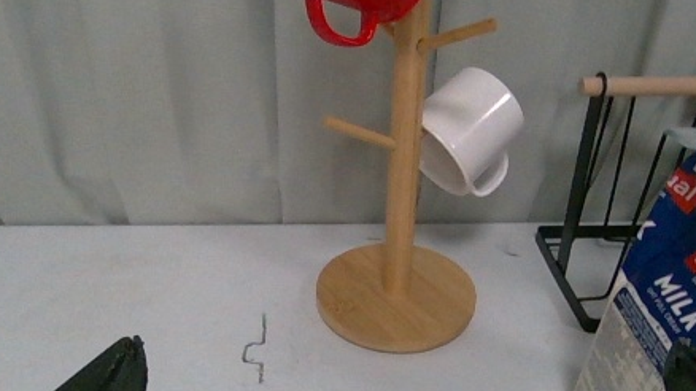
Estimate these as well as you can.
Input: After exchanging the two side halves of this picture, would the right half contain the cup?
Output: no
Input: Because of the cup, which side of the frame is the safe lane, right or left?
Output: left
